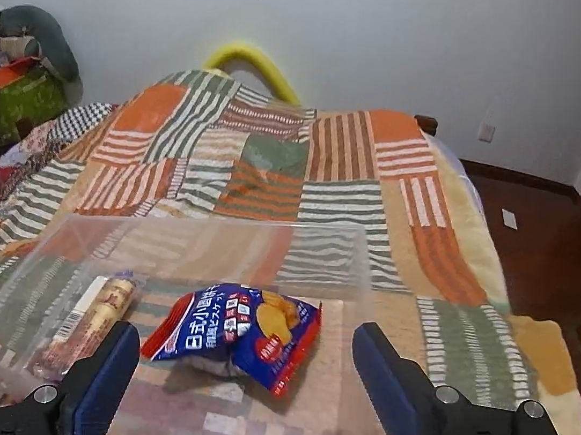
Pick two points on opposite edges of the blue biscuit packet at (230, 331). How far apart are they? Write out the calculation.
True size ≈ 9.1 cm
Opposite edges: (169, 314), (305, 353)
Size in pixels = √((305 − 169)² + (353 − 314)²) = 141 px
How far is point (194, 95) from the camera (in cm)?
69.6
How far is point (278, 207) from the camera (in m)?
0.47
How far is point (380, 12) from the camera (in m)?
1.05
